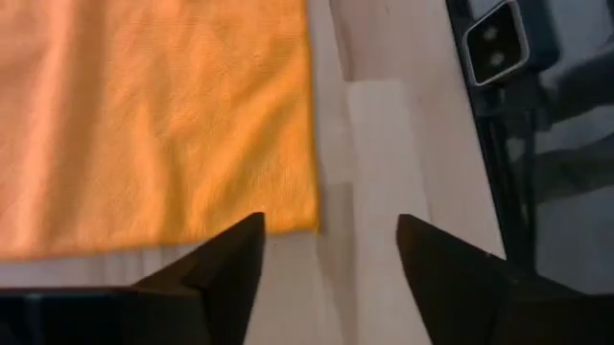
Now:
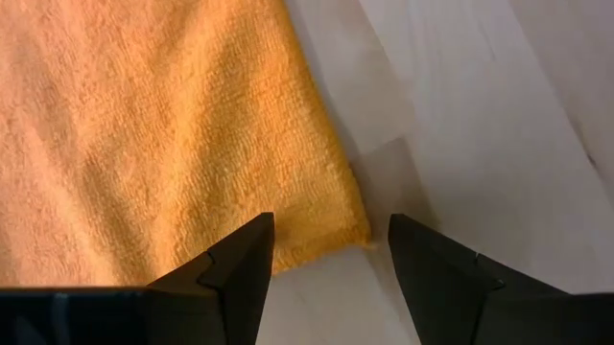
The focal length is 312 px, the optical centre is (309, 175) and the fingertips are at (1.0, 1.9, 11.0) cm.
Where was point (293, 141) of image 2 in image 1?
[295, 167]
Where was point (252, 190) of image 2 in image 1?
[265, 184]
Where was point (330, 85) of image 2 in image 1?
[322, 144]
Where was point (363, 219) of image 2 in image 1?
[319, 218]
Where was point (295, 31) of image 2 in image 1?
[313, 114]
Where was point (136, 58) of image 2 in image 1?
[226, 92]
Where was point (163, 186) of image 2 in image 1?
[213, 165]
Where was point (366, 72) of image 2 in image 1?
[341, 145]
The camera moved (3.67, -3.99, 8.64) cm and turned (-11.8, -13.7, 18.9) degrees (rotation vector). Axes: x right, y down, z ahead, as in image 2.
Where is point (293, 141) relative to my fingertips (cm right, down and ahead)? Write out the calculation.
Same point in image 1: (295, 167)
Lens distortion: small
With the camera's turn undone = (295, 167) rotated by (11.8, 13.7, -18.9) degrees = (357, 94)
Shift in x = 357 − 293 = 64 px
Pixels from centre = 357 − 309 = 48 px
Depth = (focal length × move right − pixels from centre × move ahead) ÷ shift = (312 × 3.67 − 48 × 8.64) ÷ 64 = (1145.04 − 414.72) ÷ 64 = 730.32 ÷ 64 = 11.4 cm
Right of the camera = (x − centre x) × depth ÷ focal length = (293 − 309) × 11.4 ÷ 312 = -0.6 cm
Down from the camera = (y − centre y) × depth ÷ focal length = (141 − 175) × 11.4 ÷ 312 = -1.2 cm
Offset = (right, down, depth) − fingertips = (-0.6, -1.2, 11.4) − (1.0, 1.9, 11.0) = (-1.6, -3.1, 0.4) cm
Would the fingertips close on that exact spot? no
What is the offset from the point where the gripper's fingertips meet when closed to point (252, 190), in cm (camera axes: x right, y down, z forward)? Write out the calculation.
Same point in image 1: (265, 184)
Lens distortion: small
With the camera's turn undone = (265, 184) rotated by (11.8, 13.7, -18.9) degrees = (333, 122)
Shift in x = 333 − 252 = 81 px
Pixels from centre = 333 − 309 = 24 px
Depth = (focal length × move right − pixels from centre × move ahead) ÷ shift = (312 × 3.67 − 24 × 8.64) ÷ 81 = (1145.04 − 207.36) ÷ 81 = 937.68 ÷ 81 = 11.6 cm
Right of the camera = (x − centre x) × depth ÷ focal length = (252 − 309) × 11.6 ÷ 312 = -2.1 cm
Down from the camera = (y − centre y) × depth ÷ focal length = (190 − 175) × 11.6 ÷ 312 = 0.6 cm
Offset = (right, down, depth) − fingertips = (-2.1, 0.6, 11.6) − (1.0, 1.9, 11.0) = (-3.1, -1.3, 0.6) cm
Would the fingertips close on that exact spot? maybe
